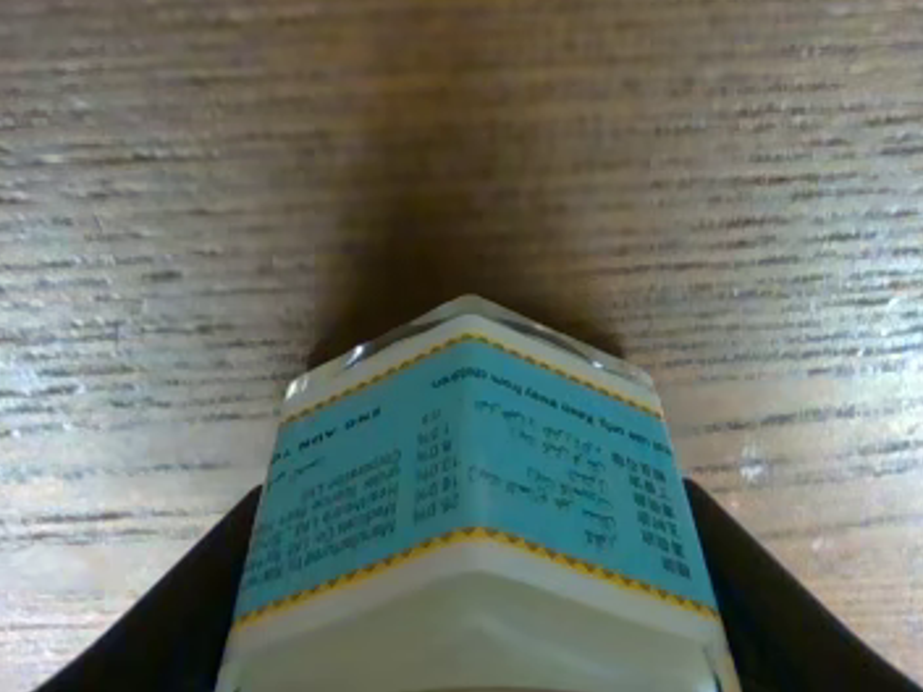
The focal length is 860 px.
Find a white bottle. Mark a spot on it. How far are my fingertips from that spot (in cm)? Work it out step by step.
Where the fingertips would meet: at (478, 526), depth: about 9.5 cm
White bottle: at (478, 559), depth: about 6.1 cm
Forward = object depth - fingertip depth = 6.1 - 9.5 = -3.4 cm
Right of the fingertips: about 0.0 cm
Down from the fingertips: about -1.0 cm
Distance = sqrt(forward^2 + right^2 + down^2) = sqrt((-3.4)^2 + 0.0^2 + (-1.0)^2) = 3.5 cm
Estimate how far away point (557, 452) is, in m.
0.07
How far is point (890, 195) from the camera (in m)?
0.09
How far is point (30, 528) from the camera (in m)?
0.10
